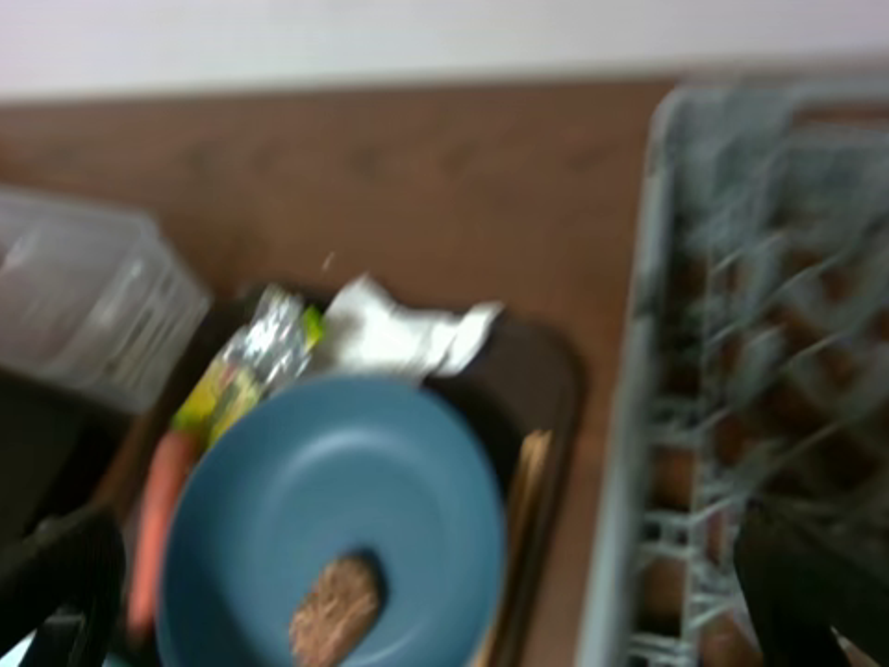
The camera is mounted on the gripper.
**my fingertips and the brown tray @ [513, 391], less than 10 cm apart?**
no

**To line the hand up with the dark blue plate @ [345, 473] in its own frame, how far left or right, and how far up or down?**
left by 5.8 cm; down by 17.6 cm

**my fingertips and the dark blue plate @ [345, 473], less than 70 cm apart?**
yes

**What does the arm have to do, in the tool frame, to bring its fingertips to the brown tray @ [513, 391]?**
right by 5.2 cm; down by 12.8 cm; forward by 26.9 cm

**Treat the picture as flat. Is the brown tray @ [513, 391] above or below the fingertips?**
above

